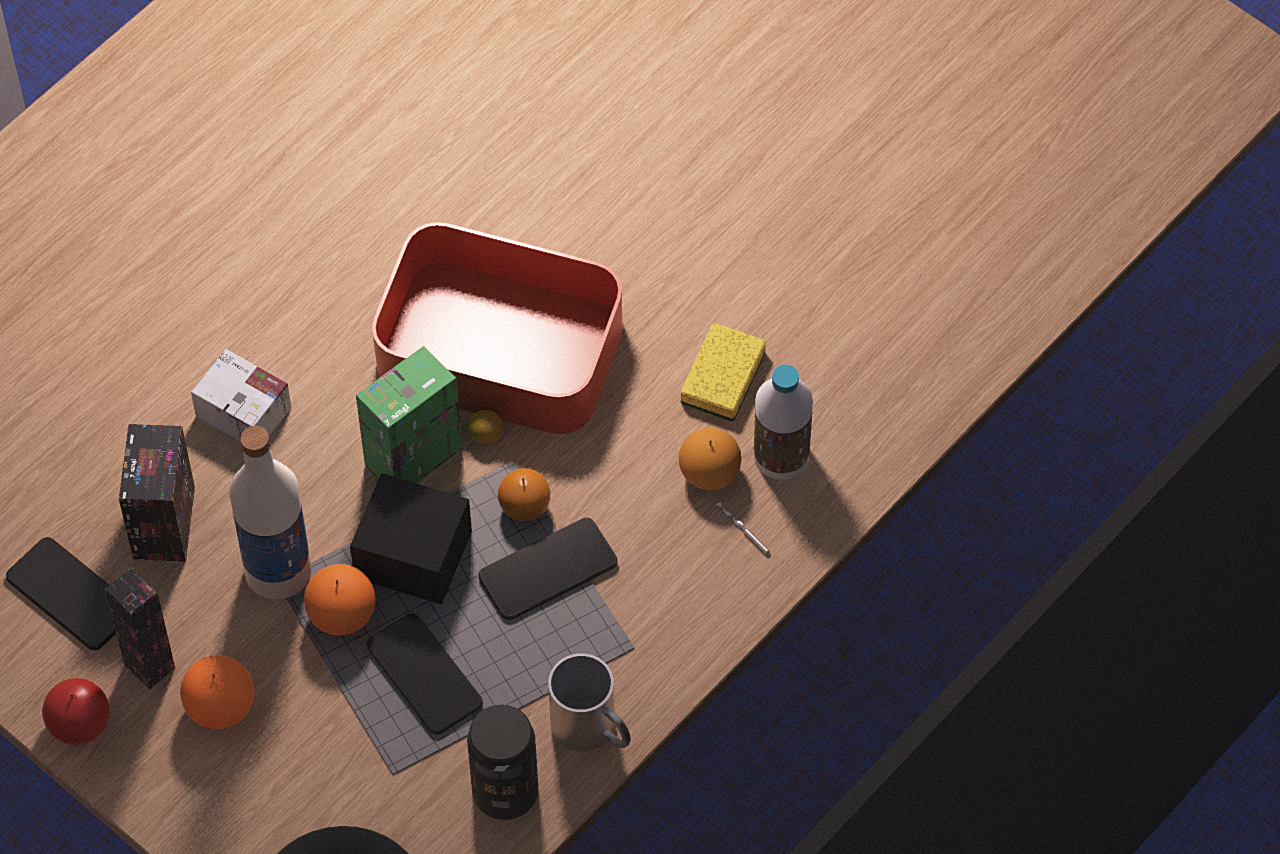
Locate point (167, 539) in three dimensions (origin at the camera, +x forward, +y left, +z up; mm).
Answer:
(4503, 534, -127)

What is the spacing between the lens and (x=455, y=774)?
441.2cm

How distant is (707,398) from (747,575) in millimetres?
224

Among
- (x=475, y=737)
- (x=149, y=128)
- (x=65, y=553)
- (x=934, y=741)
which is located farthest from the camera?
(x=149, y=128)

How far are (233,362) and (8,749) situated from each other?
0.89m

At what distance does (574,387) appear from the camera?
465.8 centimetres

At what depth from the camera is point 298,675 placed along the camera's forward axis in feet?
14.68

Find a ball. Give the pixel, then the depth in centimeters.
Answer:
(485, 426), 459.2 centimeters

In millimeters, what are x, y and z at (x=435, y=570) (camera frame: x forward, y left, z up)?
(4450, 228, -160)

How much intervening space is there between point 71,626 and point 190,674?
18.0 centimetres

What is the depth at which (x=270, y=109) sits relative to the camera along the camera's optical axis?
4861mm

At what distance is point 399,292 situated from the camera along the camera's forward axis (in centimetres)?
468.7

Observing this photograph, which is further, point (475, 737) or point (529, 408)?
point (529, 408)

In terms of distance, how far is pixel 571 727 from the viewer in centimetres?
437.6

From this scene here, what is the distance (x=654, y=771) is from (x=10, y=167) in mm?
1169

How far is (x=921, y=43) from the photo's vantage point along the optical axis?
16.095 feet

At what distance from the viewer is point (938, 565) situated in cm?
538.6
